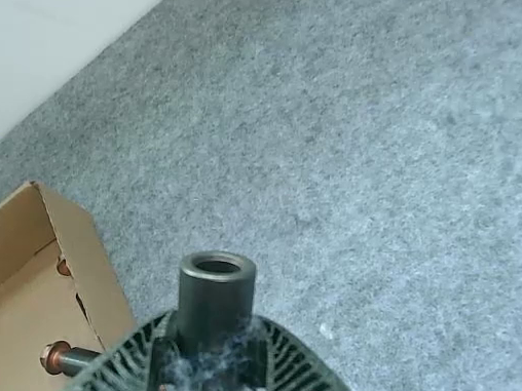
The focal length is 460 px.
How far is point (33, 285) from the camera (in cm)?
33.0
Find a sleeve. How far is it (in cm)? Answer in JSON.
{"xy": [218, 288], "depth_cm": 10.7}
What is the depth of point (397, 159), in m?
0.252
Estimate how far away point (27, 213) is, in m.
0.307
